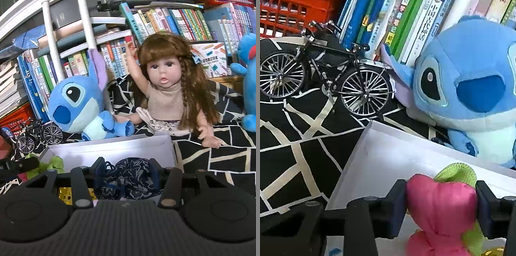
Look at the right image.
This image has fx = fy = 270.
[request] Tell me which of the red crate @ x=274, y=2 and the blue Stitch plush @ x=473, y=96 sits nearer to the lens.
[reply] the blue Stitch plush
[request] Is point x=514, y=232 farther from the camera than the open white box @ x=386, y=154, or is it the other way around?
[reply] the open white box @ x=386, y=154
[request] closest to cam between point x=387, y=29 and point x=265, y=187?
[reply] point x=265, y=187
